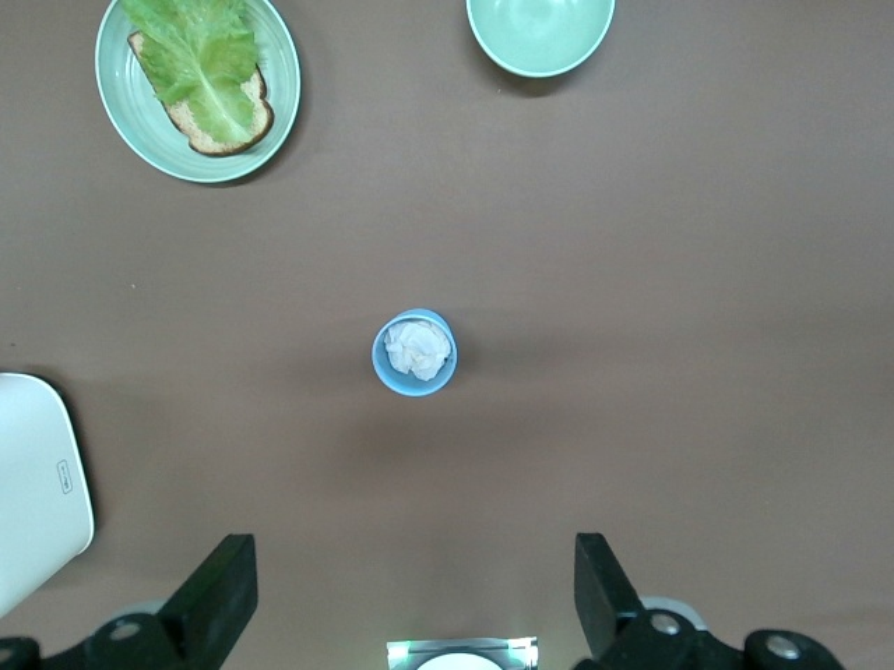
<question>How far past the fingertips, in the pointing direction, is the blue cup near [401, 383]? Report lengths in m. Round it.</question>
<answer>~0.38 metres.</answer>
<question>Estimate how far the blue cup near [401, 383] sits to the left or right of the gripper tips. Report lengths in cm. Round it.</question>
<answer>4 centimetres left.</answer>
